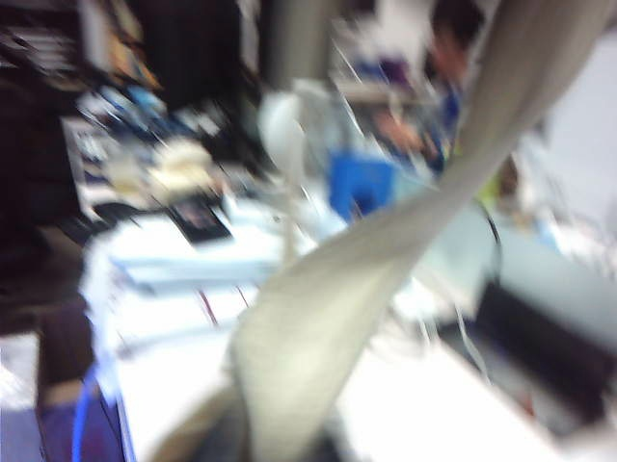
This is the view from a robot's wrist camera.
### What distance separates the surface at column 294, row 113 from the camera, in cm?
~97.7 cm

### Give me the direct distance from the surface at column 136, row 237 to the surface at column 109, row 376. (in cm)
~25.8 cm

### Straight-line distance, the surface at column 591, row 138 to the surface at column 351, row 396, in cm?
~64.5 cm

